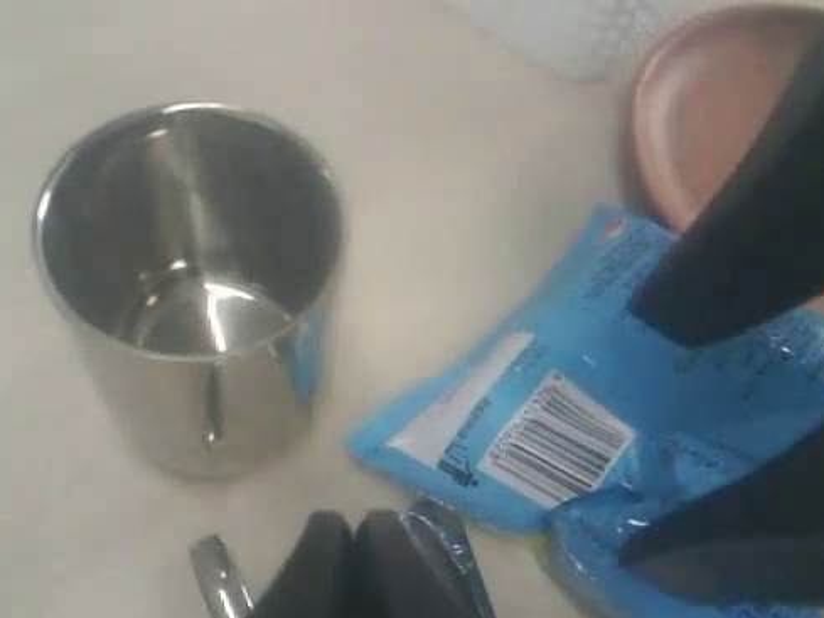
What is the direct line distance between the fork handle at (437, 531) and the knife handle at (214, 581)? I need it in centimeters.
6.1 centimeters
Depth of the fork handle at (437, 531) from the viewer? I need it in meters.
0.228 meters
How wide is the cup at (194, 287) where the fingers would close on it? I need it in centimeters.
6.2 centimeters
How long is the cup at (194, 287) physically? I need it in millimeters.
94 millimeters
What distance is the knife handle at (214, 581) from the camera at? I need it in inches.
8.6 inches
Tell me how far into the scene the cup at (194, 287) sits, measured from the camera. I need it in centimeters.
23.7 centimeters
